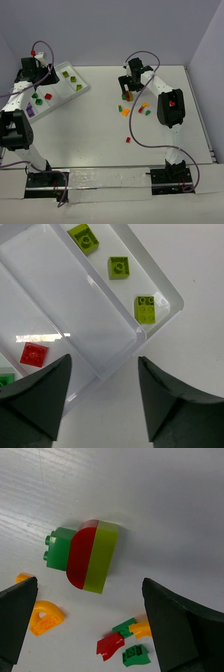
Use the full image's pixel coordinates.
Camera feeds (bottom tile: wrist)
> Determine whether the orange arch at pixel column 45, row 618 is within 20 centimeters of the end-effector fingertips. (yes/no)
yes
